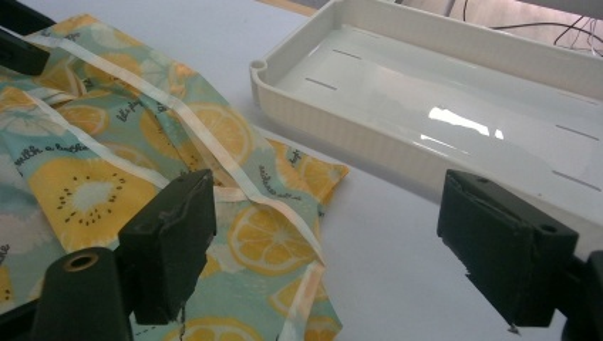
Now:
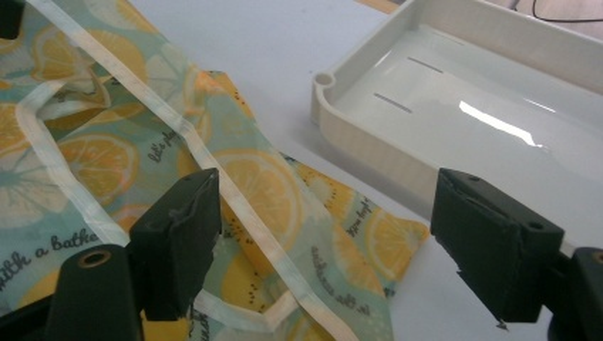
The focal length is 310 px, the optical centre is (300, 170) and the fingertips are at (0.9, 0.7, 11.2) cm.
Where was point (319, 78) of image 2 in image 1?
[253, 64]
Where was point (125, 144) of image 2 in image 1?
[97, 108]
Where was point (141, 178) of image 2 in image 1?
[111, 128]
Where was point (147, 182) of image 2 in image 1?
[117, 131]
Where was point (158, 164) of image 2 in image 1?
[124, 122]
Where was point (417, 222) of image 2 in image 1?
[339, 164]
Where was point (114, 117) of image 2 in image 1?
[88, 97]
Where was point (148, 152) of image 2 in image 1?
[116, 114]
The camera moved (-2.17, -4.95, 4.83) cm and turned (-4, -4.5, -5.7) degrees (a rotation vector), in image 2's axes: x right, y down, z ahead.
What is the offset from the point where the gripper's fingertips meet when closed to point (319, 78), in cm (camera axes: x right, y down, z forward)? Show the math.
Same point in image 1: (253, 64)
Lens distortion: small
Corrected for the turn = (253, 64) rotated by (4, 4.5, 5.7) degrees = (289, 37)
Disparity in y = 37 - 78 = -41 px
Pixels from centre = 37 - 170 = -133 px
Depth = (focal length × move down - pixels from centre × move ahead) / disparity = (310 × (-4.95) - (-133) × 4.83) / (-41) = (-1534.5 - (-642.39)) / (-41) = -892.11 / (-41) = 21.8 cm
Right of the camera = (x - centre x) × depth / focal length = (319 - 300) × 21.8 / 310 = 1.3 cm
Down from the camera = (y - centre y) × depth / focal length = (78 - 170) × 21.8 / 310 = -6.5 cm
From the fingertips = (right, down, depth) - fingertips = (1.3, -6.5, 21.8) - (0.9, 0.7, 11.2) = (0.4, -7.2, 10.6) cm
Between the fingers? no
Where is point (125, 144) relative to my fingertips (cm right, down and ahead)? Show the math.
Same point in image 1: (97, 108)
Lens distortion: small
Corrected for the turn = (97, 108) rotated by (4, 4.5, 5.7) degrees = (135, 70)
Disparity in y = 70 - 144 = -74 px
Pixels from centre = 70 - 170 = -100 px
Depth = (focal length × move down - pixels from centre × move ahead) / disparity = (310 × (-4.95) - (-100) × 4.83) / (-74) = (-1534.5 - (-483)) / (-74) = -1051.5 / (-74) = 14.2 cm
Right of the camera = (x - centre x) × depth / focal length = (125 - 300) × 14.2 / 310 = -8.0 cm
Down from the camera = (y - centre y) × depth / focal length = (144 - 170) × 14.2 / 310 = -1.2 cm
From the fingertips = (right, down, depth) - fingertips = (-8.0, -1.2, 14.2) - (0.9, 0.7, 11.2) = (-8.9, -1.9, 3.0) cm
Between the fingers? no
